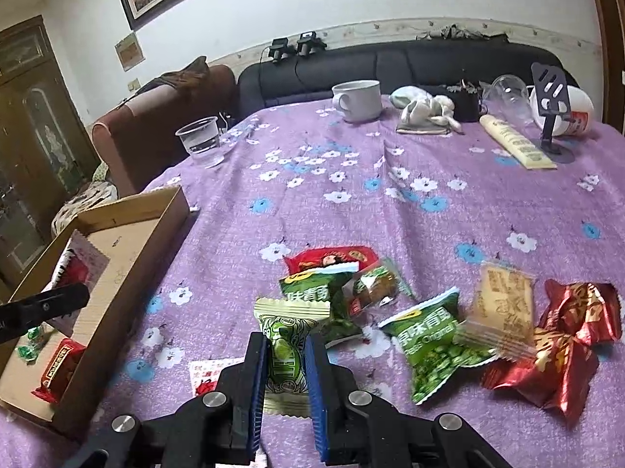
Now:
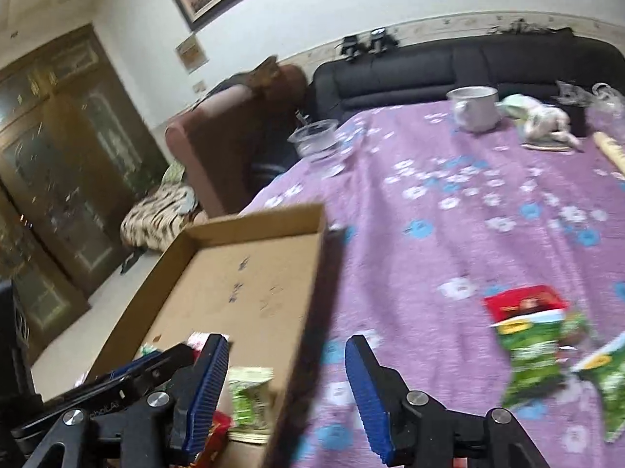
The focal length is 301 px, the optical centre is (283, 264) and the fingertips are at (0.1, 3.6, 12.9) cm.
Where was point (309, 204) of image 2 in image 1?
[169, 189]
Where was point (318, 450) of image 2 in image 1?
[124, 380]
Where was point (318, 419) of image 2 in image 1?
[130, 355]
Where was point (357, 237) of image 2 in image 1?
[203, 214]
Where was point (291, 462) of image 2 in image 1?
[106, 388]
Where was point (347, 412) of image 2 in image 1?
[152, 351]
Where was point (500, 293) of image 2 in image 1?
[302, 252]
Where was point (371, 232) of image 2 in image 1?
[213, 210]
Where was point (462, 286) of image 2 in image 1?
[277, 250]
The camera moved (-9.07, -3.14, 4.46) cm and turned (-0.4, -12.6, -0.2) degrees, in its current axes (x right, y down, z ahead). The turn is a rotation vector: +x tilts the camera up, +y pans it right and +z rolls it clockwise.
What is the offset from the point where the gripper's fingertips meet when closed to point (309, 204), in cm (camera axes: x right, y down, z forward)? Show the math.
Same point in image 1: (169, 189)
Lens distortion: too large to triangulate
Estimated depth ≈ 32.2 cm
Right of the camera = (x - centre x) · depth / focal length = (309 - 283) · 32.2 / 301 = 2.8 cm
Down from the camera = (y - centre y) · depth / focal length = (204 - 264) · 32.2 / 301 = -6.4 cm
Offset = (right, down, depth) - fingertips = (2.8, -6.4, 32.2) - (0.1, 3.6, 12.9) = (2.7, -10.0, 19.3) cm
Between the fingers? no
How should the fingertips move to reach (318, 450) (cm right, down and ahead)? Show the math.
Same point in image 1: (124, 380)
Lens distortion: too large to triangulate
Estimated depth ≈ 15.4 cm
Right of the camera ≈ 2.1 cm
Down from the camera ≈ 11.2 cm
Offset = (right, down, depth) - fingertips = (2.1, 11.2, 15.4) - (0.1, 3.6, 12.9) = (2.0, 7.6, 2.5) cm
Between the fingers? no
